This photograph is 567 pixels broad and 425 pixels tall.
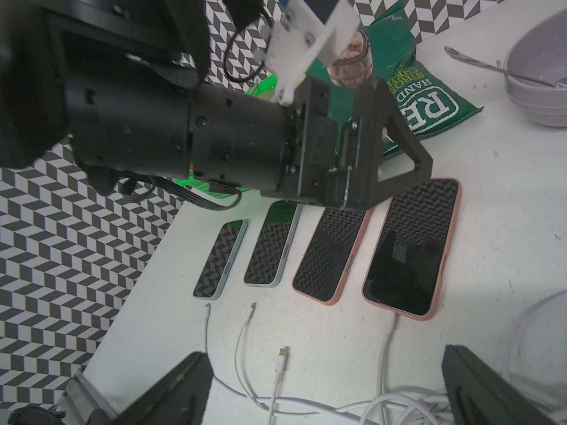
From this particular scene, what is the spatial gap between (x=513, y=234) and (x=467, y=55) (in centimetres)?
27.9

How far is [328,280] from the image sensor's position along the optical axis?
0.269 meters

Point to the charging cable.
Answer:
[382,352]

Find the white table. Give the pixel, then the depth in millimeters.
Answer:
(522, 228), 186 millimeters

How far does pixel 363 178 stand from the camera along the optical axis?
126mm

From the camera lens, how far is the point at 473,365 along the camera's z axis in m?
0.067

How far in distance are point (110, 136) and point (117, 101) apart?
0.053 ft

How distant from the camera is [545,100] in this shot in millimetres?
180

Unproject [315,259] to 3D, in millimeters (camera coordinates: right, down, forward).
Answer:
(41, 55, 294)

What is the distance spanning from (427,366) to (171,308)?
42.4cm

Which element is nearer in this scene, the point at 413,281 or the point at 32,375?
the point at 413,281

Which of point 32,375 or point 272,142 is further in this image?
point 32,375

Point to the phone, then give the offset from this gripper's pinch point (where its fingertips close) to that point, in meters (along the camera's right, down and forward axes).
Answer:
[413,250], offset (0.120, -0.018, 0.130)

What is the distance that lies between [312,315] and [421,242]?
139 millimetres

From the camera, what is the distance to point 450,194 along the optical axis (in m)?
0.228

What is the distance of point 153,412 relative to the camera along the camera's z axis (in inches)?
2.58

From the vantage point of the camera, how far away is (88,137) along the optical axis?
0.123 meters

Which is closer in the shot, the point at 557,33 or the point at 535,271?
the point at 535,271

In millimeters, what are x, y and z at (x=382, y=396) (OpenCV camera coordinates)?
(81, 140, 183)

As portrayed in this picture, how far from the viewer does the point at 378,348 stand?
0.679ft
